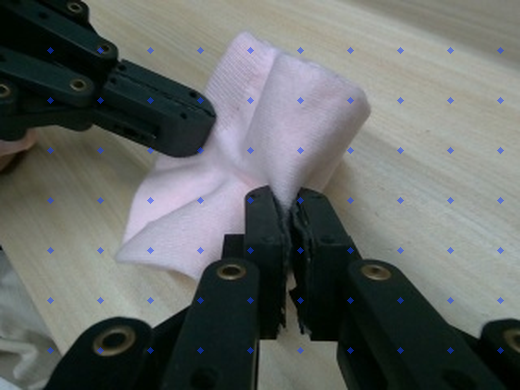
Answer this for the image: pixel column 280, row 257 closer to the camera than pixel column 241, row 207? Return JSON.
{"answer": true}

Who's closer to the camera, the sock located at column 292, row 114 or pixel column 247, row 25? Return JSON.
{"answer": "sock located at column 292, row 114"}

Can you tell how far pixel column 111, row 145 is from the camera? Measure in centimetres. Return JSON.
{"answer_cm": 17.9}

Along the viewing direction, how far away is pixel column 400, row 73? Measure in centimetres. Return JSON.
{"answer_cm": 15.7}

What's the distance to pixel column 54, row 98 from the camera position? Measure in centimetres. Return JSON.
{"answer_cm": 11.0}

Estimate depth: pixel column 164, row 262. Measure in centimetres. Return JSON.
{"answer_cm": 9.5}

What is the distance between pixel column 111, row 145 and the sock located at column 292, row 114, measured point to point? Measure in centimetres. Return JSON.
{"answer_cm": 12.1}

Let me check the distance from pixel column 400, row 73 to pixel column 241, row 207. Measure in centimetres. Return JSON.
{"answer_cm": 10.4}

